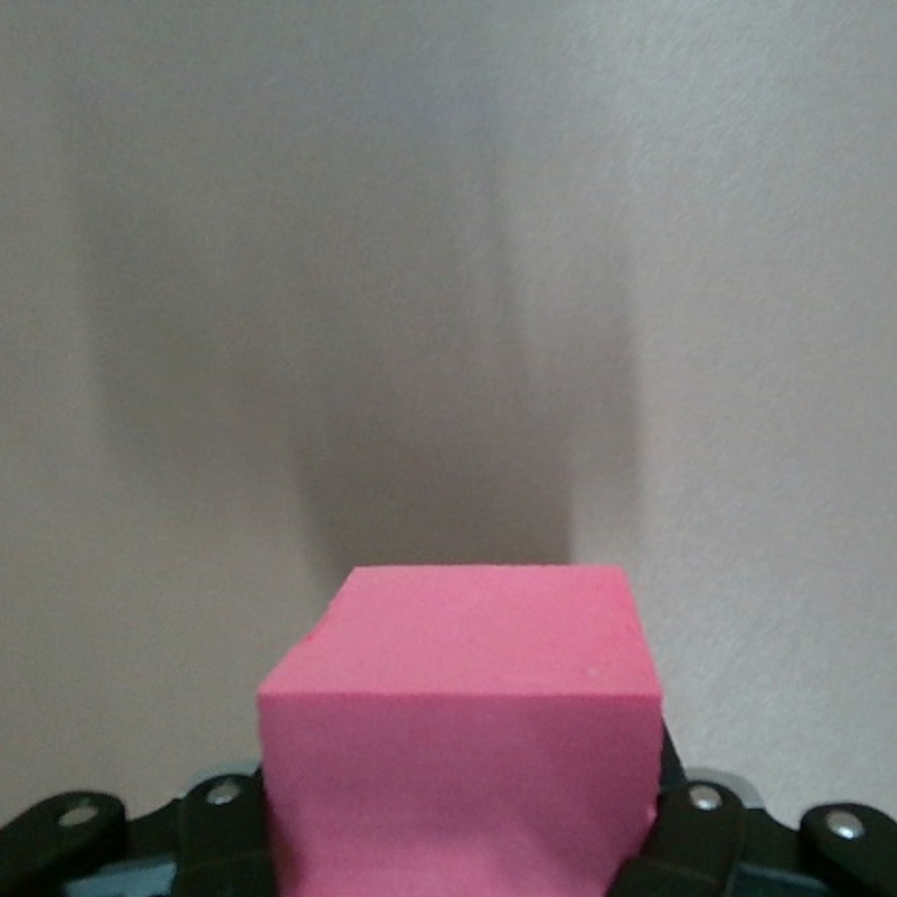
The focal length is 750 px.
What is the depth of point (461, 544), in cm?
20.8
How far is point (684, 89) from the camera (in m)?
0.190
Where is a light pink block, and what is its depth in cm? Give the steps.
Pixel: (463, 721)
Edges: (262, 744), (659, 744)
Size in the image = 659 - 262 = 397 px
Physical size ≈ 5.8 cm
Distance = focal length · physical size / size in the image = 750 · 5.8 / 397 = 11.0 cm
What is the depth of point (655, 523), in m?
0.205
